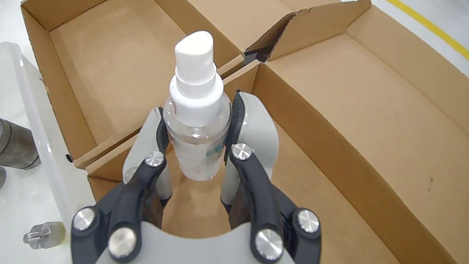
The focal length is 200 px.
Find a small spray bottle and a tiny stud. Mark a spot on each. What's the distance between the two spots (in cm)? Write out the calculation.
Small spray bottle: at (195, 106), depth ~ 8.9 cm
Tiny stud: at (43, 233), depth ~ 17.7 cm
Gap across the image ~ 19.4 cm
Depth gap = 17.7 - 8.9 = 8.8 cm
Distance = sqrt(gap across the image**2 + depth gap**2) = sqrt(19.4**2 + 8.8**2) = 21.3 cm
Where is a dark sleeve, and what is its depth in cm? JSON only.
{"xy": [0, 143], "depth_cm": 20.0}
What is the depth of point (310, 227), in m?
0.07
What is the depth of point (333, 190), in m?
0.21
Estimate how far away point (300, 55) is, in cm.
23.4
